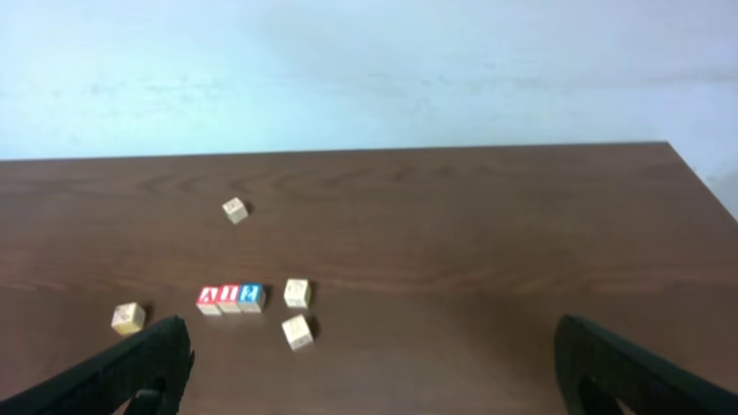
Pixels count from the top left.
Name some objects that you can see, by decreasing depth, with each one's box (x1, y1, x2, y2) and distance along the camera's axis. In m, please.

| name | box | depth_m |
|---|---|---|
| white wooden cube | [223, 197, 248, 225] | 0.670 |
| white wooden cube | [284, 279, 311, 308] | 0.543 |
| white wooden cube | [112, 303, 145, 335] | 0.532 |
| white wooden cube | [283, 315, 314, 350] | 0.501 |

